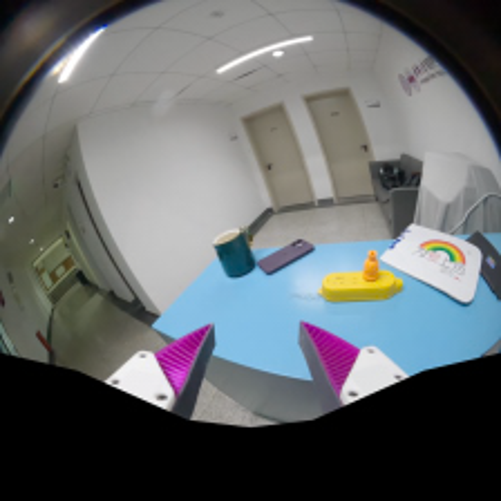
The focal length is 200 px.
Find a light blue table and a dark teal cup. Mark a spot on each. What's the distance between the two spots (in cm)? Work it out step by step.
Light blue table: at (269, 309), depth ≈ 40.3 cm
Dark teal cup: at (233, 253), depth ≈ 52.7 cm
Offset across the image ≈ 14.5 cm
Depth offset = 52.7 − 40.3 = 12.4 cm
Straight-line distance = √(offset across the image² + depth offset²) = √(14.5² + 12.4²) = 19.1 cm
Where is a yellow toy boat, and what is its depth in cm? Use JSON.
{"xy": [358, 282], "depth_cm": 32.9}
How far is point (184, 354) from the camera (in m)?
0.10
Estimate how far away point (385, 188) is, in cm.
200.5
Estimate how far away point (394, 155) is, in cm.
230.0
